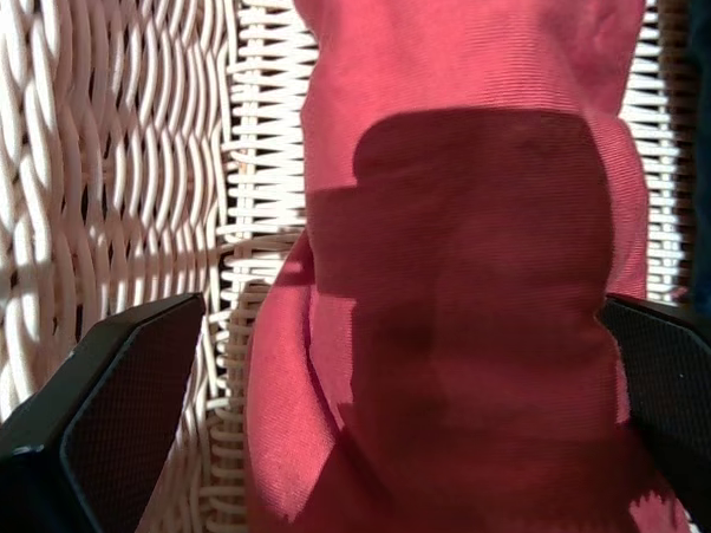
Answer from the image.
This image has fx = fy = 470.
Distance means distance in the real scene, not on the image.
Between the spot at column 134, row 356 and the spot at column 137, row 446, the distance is 1.5 centimeters.
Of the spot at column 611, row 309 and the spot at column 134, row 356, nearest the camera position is the spot at column 134, row 356.
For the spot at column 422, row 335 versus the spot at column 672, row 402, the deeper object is the spot at column 422, row 335.
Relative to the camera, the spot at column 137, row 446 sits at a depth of 7.5 centimeters.
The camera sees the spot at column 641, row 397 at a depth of 9.0 centimeters.
